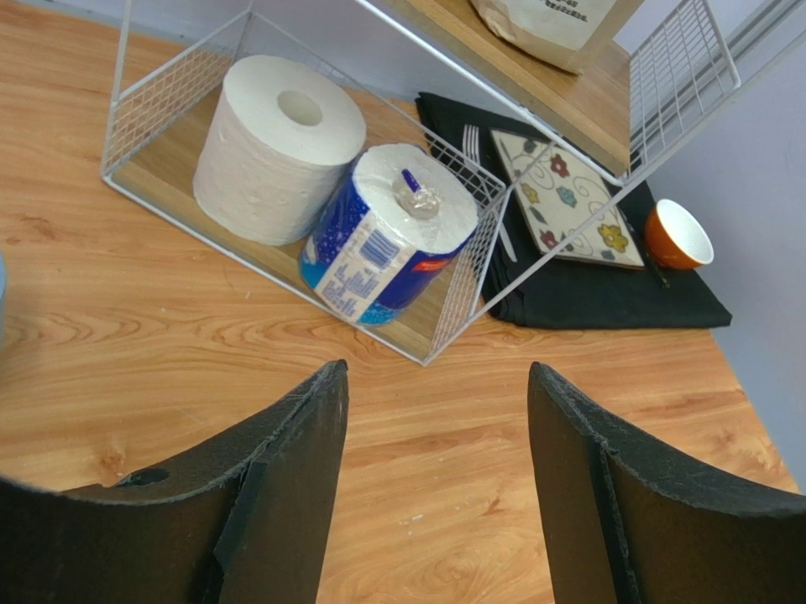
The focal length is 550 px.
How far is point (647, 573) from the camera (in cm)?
6.6
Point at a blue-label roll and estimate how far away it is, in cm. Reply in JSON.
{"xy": [389, 236], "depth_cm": 38.0}
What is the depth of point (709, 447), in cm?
66.1
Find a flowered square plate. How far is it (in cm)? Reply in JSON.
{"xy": [561, 194], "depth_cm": 75.6}
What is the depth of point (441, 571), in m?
0.402
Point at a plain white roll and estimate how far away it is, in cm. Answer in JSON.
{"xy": [285, 141], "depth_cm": 38.2}
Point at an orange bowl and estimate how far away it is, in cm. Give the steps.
Position in the image: (677, 240)
Endpoints: (650, 214), (701, 265)
Size in the image = sqrt((701 - 650)^2 + (265 - 214)^2) = 72 px
Actual size ≈ 10.2 cm
Depth = focal length * actual size / size in the image = 550 * 10.2 / 72 = 77.9 cm
